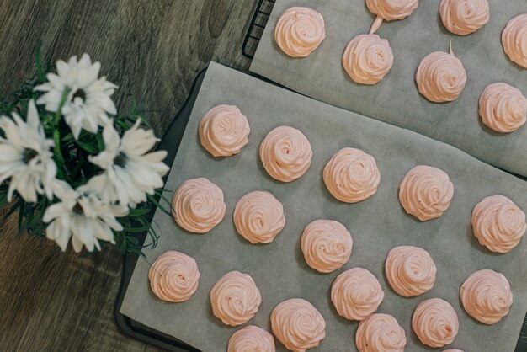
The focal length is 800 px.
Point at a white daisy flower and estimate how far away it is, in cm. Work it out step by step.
Position in the image: (129, 166)
Edges: (119, 203), (139, 120)
Apparent size = √((139 − 119)² + (203 − 120)²) = 85 px
True size ≈ 5.7 cm
Depth = focal length × true size ÷ apparent size = 800 × 5.7 ÷ 85 = 53.6 cm
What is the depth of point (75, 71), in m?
0.54
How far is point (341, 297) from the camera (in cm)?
71.4
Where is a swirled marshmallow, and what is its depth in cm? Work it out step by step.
Position in the image: (368, 57)
Edges: (359, 82), (379, 23)
Apparent size = √((379 − 359)² + (82 − 23)²) = 62 px
True size ≈ 5.9 cm
Depth = focal length × true size ÷ apparent size = 800 × 5.9 ÷ 62 = 76.1 cm
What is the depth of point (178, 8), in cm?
81.6
